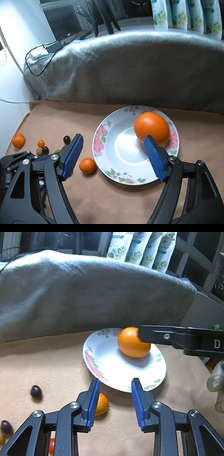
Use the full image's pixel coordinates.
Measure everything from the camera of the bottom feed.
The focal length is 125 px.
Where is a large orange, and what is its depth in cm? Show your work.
Pixel: (133, 342)
Edge pixels: (121, 330), (143, 356)
Size in the image = sqrt((143 - 121)**2 + (356 - 330)**2) = 34 px
Real size ~ 7.3 cm
Distance = focal length * real size / size in the image = 125 * 7.3 / 34 = 26.8 cm
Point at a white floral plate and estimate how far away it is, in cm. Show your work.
Pixel: (102, 356)
Edge pixels: (83, 344), (163, 380)
Size in the image = sqrt((163 - 83)**2 + (380 - 344)**2) = 88 px
Real size ~ 17.6 cm
Distance = focal length * real size / size in the image = 125 * 17.6 / 88 = 25.0 cm
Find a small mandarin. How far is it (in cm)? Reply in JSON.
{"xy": [102, 404], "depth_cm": 17.4}
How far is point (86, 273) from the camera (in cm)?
19.8
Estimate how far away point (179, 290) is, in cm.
30.8
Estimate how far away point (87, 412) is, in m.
0.07
